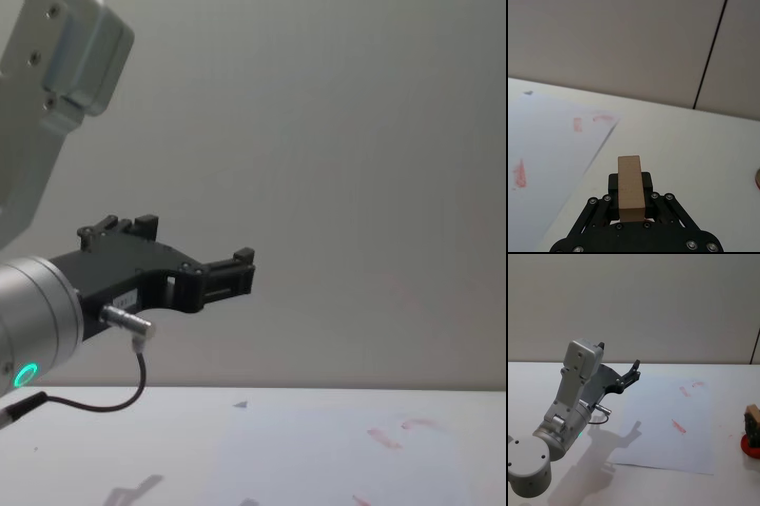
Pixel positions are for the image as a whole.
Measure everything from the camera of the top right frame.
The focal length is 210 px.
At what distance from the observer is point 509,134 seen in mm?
314

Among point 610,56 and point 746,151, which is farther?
point 610,56

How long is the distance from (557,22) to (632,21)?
0.141m

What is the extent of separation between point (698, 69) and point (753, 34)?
0.092 metres

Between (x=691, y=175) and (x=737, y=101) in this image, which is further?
(x=737, y=101)

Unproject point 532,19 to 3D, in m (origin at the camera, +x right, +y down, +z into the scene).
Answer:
(-0.190, -0.201, 0.375)

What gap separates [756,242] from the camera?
0.722ft

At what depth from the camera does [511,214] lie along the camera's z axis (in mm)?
215

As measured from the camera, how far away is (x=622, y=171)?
161 mm

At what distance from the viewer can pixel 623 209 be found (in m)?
0.139

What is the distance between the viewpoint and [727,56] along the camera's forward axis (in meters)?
0.351

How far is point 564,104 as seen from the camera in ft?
1.282

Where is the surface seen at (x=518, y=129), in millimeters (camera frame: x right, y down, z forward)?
(-188, 6, 325)

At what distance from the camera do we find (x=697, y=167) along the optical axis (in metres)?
0.298

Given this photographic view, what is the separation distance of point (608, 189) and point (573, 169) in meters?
0.137

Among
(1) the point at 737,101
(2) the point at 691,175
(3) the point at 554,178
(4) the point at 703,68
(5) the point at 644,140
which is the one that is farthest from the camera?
(1) the point at 737,101

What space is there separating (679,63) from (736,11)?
10.9 cm
